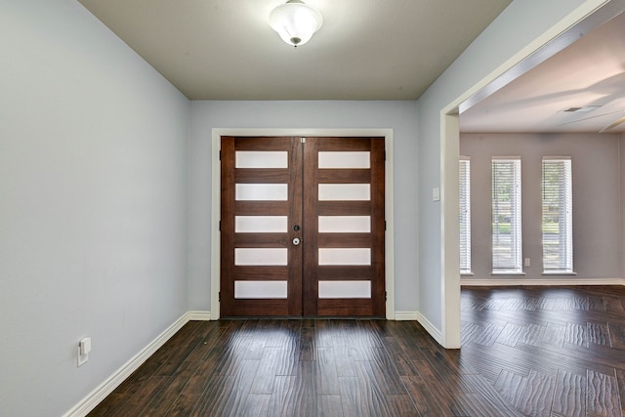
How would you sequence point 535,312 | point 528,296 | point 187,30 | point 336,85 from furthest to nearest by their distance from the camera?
point 528,296 > point 535,312 > point 336,85 > point 187,30

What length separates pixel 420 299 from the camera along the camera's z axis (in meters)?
3.70

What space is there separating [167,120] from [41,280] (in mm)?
1985

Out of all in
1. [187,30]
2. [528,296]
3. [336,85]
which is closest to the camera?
[187,30]

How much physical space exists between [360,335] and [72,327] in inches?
96.3

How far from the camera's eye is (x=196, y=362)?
2680mm

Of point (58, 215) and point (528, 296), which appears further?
point (528, 296)

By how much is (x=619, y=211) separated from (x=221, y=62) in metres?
6.93

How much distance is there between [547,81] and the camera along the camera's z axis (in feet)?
10.8

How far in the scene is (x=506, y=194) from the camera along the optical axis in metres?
5.58

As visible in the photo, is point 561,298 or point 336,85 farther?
point 561,298

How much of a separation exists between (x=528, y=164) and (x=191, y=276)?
5784 mm

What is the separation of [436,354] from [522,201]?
13.2 ft

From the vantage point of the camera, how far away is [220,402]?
211 centimetres

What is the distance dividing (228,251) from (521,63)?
3.26m

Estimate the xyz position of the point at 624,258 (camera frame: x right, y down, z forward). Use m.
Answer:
(5.45, 0.87, 5.52)

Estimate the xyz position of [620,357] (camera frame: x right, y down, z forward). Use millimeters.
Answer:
(2746, 1332, 2812)

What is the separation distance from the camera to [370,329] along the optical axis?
3.43 meters

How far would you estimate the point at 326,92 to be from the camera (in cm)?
350

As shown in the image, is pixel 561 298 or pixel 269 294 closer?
pixel 269 294

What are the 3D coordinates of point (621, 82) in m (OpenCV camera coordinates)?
(3.26, -1.33, 3.33)

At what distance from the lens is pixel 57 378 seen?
1.78 metres

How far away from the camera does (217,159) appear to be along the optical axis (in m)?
3.78
